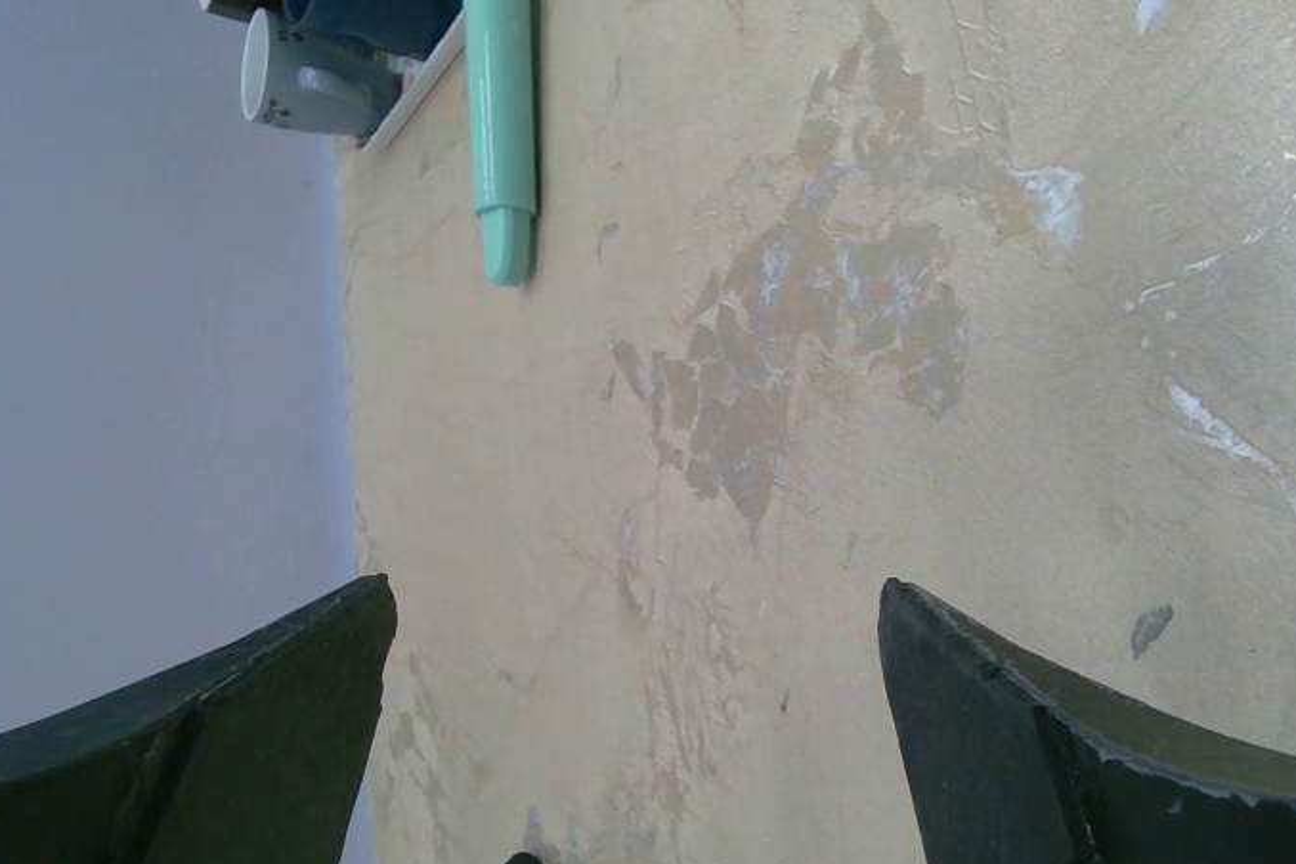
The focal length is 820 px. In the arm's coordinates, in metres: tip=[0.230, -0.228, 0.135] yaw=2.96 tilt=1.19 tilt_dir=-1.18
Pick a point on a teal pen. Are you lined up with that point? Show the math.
Teal pen: pixel (496, 119)
Spot straight below the gripper: (1009, 572)
Error right in the picture ≈ -0.248 m
Error up in the picture ≈ 0.208 m
Picture right, in the arm's axes = (cos(yaw), sin(yaw)) = (cos(2.96), sin(2.96)) = (-0.984, 0.181)
Picture up, in the arm's axes = (-sin(yaw), cos(yaw)) = (-0.181, -0.984)
Move = error right · picture right + error up · picture up = -0.248 · (-0.984, 0.181) + 0.208 · (-0.181, -0.984) = (0.206, -0.250) m
New position = tip + move = (0.230, -0.228) + (0.206, -0.250) = (0.436, -0.478) m
Distance to move = √(0.206² + (-0.250)²) = 0.324 m
Lined up (within 0.02 m)? 0.324 ≥ 0.02, so no
